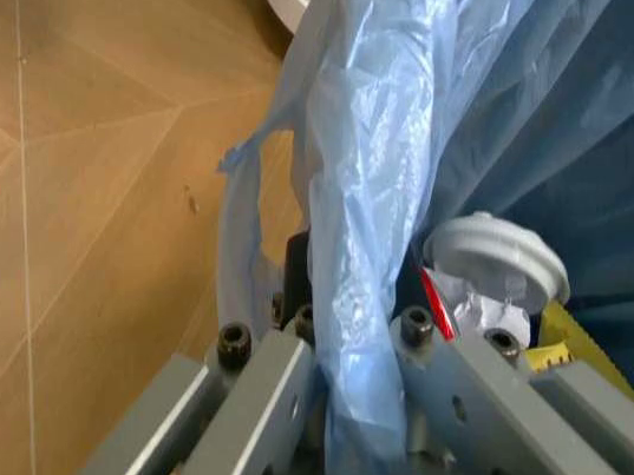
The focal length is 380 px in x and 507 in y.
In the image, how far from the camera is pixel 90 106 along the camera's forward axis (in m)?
0.514

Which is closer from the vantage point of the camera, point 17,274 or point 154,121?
point 17,274

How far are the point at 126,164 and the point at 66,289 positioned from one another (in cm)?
13.8

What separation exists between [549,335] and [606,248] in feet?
0.162

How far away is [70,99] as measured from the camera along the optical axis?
0.512 metres

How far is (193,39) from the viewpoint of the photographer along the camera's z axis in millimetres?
588

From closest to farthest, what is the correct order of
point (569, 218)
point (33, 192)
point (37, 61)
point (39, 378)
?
point (569, 218) → point (39, 378) → point (33, 192) → point (37, 61)

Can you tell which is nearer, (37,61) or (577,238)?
(577,238)

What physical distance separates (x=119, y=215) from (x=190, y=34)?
255 mm

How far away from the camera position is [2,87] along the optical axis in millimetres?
498

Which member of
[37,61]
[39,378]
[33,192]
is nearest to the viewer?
[39,378]

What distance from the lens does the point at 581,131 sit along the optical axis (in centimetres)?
19.2

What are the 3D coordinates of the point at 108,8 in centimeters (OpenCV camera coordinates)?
(-32.6, -26.8, 58.0)

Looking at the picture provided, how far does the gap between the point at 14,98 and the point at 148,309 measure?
0.975 feet

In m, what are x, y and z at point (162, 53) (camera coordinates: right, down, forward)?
(-0.234, -0.209, 0.568)

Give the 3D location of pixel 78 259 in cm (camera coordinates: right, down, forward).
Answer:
(-27.8, 1.9, 44.0)

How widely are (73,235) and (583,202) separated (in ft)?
1.633

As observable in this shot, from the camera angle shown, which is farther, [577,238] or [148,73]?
[148,73]

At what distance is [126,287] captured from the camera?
440mm

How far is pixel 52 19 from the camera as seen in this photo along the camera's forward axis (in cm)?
55.3

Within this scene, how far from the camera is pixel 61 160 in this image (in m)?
0.478

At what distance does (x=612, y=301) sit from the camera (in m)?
0.232

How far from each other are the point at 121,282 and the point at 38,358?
97 mm
